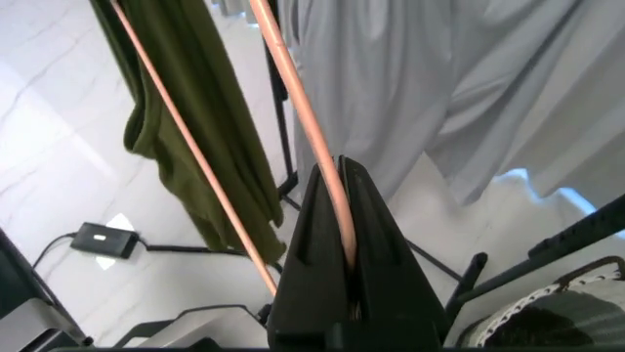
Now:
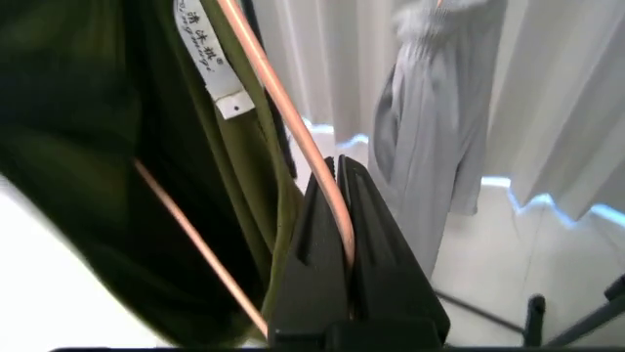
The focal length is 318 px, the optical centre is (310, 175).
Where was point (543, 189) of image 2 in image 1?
[521, 164]
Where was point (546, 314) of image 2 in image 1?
[484, 269]
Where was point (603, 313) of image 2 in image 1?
[523, 267]
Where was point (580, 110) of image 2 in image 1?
[578, 90]
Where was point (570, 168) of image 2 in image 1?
[552, 148]
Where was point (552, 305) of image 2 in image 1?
[492, 264]
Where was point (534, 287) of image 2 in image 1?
[482, 246]
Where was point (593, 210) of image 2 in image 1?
[560, 192]
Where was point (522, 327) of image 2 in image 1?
[461, 275]
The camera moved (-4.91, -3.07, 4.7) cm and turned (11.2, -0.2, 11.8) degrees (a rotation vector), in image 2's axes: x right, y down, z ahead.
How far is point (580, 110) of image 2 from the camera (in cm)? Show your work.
Match in image 1: (578, 90)
Lens distortion: small
With the camera's turn undone = (578, 90) rotated by (-11.2, 0.2, -11.8) degrees = (551, 103)
Disparity in x = 551 - 580 = -29 px
Pixels from centre = 551 - 310 = 241 px
Depth = (focal length × move right - pixels from centre × move ahead) / disparity = (318 × (-4.91) - 241 × 4.7) / (-29) = (-1561.38 - 1132.7) / (-29) = -2694.08 / (-29) = 92.9 cm
